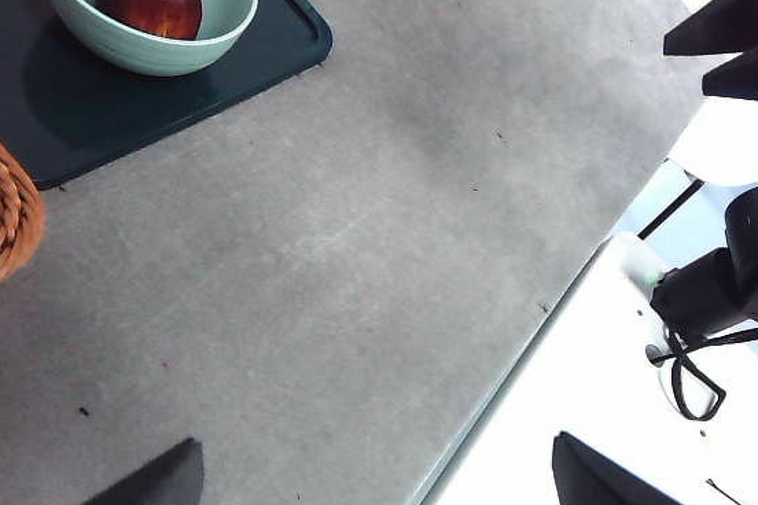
Q1. Estimate how far the plum at (153, 2) sits to the left or right of the gripper tips.
A1. Left: 5.0 inches.

Q2. Does the robot need to move its hand up or down, as its camera sees things, to point at the bowl at (150, 48)?
A2. Up.

Q3. How far does the TCP still need to travel forward to reach the level of the plum at (153, 2)?
A3. 11.2 inches.

Q4. Should the jaws be shifted right to match up with the bowl at (150, 48)? (Y/N)
A4. N.

